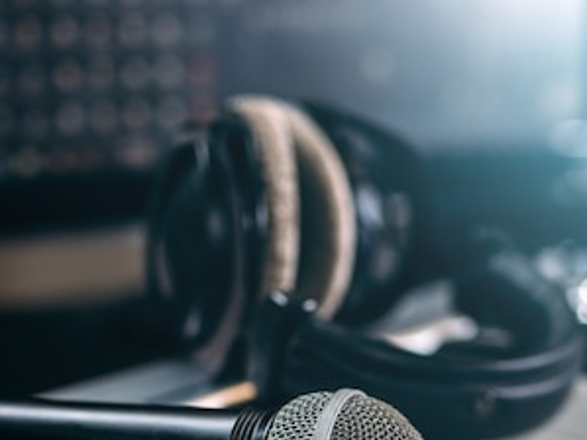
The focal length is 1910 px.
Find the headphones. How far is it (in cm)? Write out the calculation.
Position in the image: (338, 274)
Endpoints: (158, 175), (566, 395)
Size in pixels = √((566 - 158)² + (395 - 175)²) = 464 px
Real size ≈ 18.2 cm
Depth = focal length × real size / size in pixels = 1910 × 18.2 / 464 = 74.9 cm
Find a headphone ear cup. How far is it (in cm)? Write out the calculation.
Position in the image: (301, 205)
Endpoints: (275, 99), (328, 317)
Size in pixels = √((328 - 275)² + (317 - 99)²) = 224 px
Real size ≈ 8.8 cm
Depth = focal length × real size / size in pixels = 1910 × 8.8 / 224 = 75.0 cm
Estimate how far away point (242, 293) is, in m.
0.725
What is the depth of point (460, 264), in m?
0.833
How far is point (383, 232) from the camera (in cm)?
79.4
